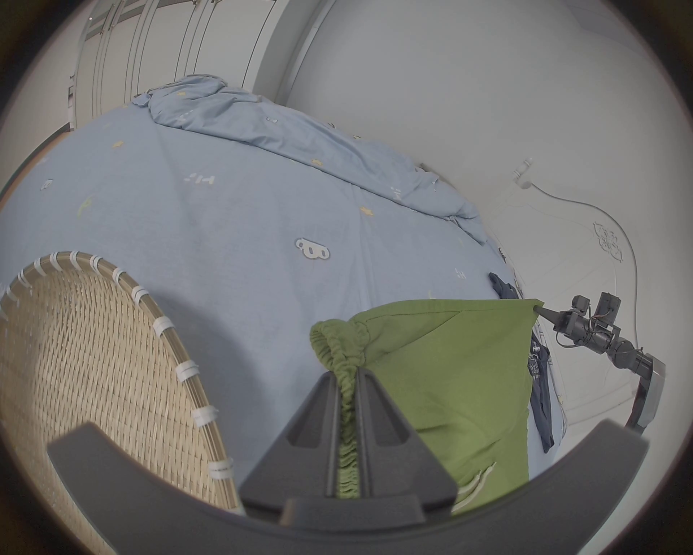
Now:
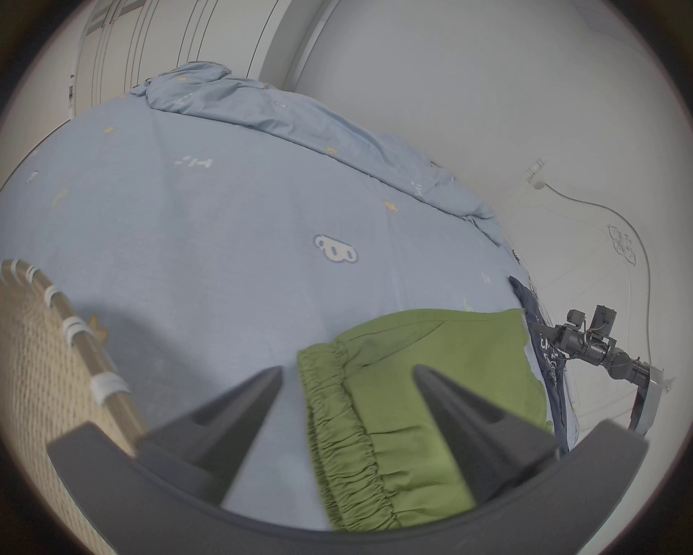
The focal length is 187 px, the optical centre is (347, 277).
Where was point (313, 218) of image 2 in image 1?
[296, 225]
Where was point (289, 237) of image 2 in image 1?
[276, 241]
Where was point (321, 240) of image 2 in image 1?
[300, 242]
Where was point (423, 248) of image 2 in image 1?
[393, 247]
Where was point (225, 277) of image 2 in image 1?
[229, 270]
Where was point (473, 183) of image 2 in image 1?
[463, 184]
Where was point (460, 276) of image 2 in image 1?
[428, 271]
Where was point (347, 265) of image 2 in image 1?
[321, 262]
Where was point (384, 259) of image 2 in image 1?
[353, 257]
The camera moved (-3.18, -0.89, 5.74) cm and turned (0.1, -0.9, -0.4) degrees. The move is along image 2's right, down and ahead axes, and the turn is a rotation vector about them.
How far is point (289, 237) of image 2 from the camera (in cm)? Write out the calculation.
Match in image 1: (276, 241)
Lens distortion: small
With the camera's turn undone = (276, 241) rotated by (-0.1, 0.9, 0.4) degrees = (280, 241)
Parallax in x = 280 − 289 = -9 px, too small to triangulate
Depth by eye ≈ 18.2 cm
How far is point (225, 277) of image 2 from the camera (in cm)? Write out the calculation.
Match in image 1: (229, 270)
Lens distortion: too large to triangulate
Depth by eye ≈ 12.9 cm
